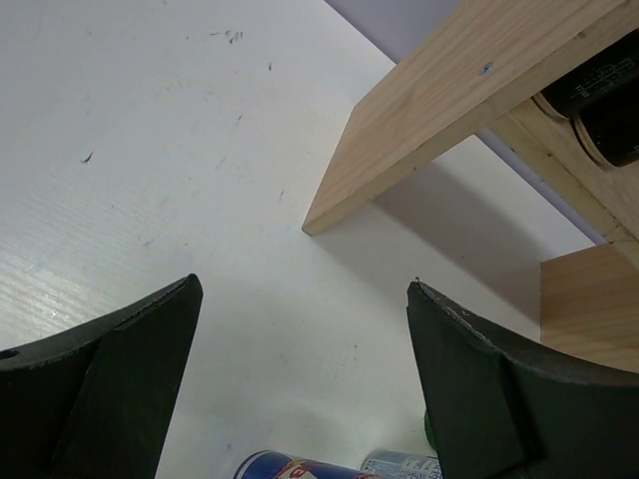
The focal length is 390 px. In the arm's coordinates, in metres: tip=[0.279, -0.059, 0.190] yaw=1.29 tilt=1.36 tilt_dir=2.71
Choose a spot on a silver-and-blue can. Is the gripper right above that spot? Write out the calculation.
Silver-and-blue can: at (267, 464)
Where the gripper would land: (174, 349)
Offset right in the image ~ 0.063 m
Offset up in the image ~ -0.073 m
Image right, in the arm's axes = (cos(yaw), sin(yaw)) = (cos(1.29), sin(1.29)) = (0.277, 0.961)
Image up, in the arm's axes = (-sin(yaw), cos(yaw)) = (-0.961, 0.277)
Move = offset right * image right + offset up * image up = 0.063 * (0.277, 0.961) + (-0.073) * (-0.961, 0.277) = (0.088, 0.040) m
Goal = tip + move = (0.279, -0.059) + (0.088, 0.040) = (0.367, -0.019) m
Length of the move = sqrt(0.088**2 + 0.040**2) = 0.097 m
Lined up (within 0.02 m)? 0.097 >= 0.02, so no
